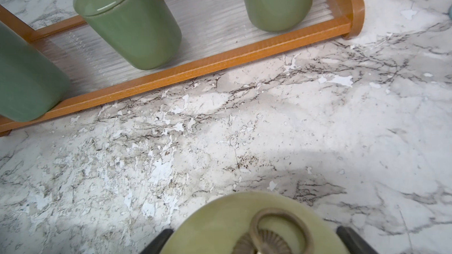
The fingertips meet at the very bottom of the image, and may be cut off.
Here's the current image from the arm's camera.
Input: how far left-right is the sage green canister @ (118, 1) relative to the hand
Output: Probably 11.7 centimeters to the left.
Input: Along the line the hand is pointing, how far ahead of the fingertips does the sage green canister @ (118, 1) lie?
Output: Estimated 13.1 centimeters.
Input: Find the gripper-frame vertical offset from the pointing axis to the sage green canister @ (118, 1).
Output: Move 10.9 centimeters up.
